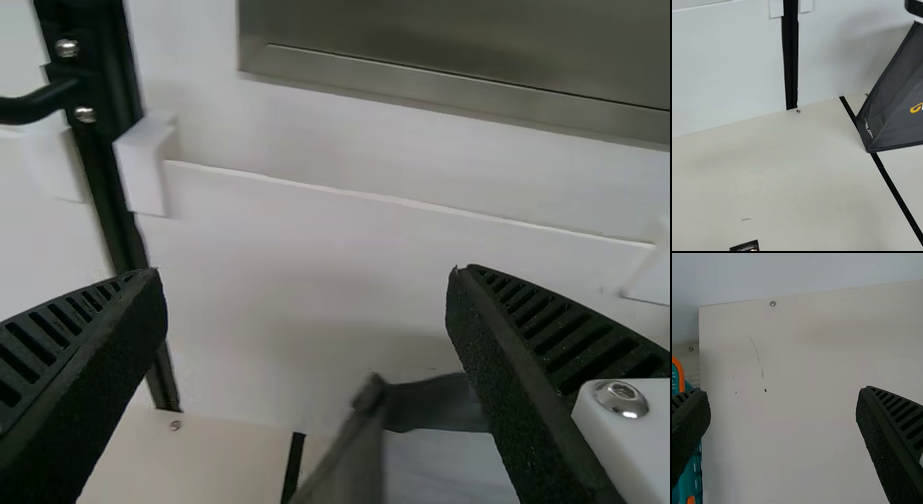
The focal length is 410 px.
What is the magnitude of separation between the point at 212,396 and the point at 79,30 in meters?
0.430

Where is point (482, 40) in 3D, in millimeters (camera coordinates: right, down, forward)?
(137, -196, 380)

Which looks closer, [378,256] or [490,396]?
[490,396]

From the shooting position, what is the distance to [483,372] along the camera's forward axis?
0.295 ft

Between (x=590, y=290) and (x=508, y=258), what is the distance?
0.081m

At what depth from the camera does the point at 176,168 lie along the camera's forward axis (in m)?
0.318

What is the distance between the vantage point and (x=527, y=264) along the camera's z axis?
33.9 centimetres

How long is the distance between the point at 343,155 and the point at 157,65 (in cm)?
21.7

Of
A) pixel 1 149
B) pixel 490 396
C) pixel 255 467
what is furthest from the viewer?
pixel 255 467

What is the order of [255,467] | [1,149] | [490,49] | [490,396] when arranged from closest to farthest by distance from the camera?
[490,396]
[1,149]
[490,49]
[255,467]

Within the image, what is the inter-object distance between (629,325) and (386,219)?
0.249 metres

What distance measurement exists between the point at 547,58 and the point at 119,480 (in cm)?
66.7

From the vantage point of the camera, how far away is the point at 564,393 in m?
0.070

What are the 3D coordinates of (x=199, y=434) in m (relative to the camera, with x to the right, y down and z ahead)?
(-0.184, 0.248, 0.553)

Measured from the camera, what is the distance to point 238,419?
567 mm

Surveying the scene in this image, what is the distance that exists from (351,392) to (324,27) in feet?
1.298

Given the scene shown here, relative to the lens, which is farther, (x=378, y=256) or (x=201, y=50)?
(x=201, y=50)

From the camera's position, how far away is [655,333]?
1.223 feet

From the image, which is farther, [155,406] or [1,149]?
[155,406]

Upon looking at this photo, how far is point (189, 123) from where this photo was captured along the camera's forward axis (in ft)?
1.527

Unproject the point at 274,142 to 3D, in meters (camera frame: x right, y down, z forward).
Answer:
(-0.070, -0.124, 0.470)

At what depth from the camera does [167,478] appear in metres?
0.509

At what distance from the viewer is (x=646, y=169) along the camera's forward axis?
17.63 inches
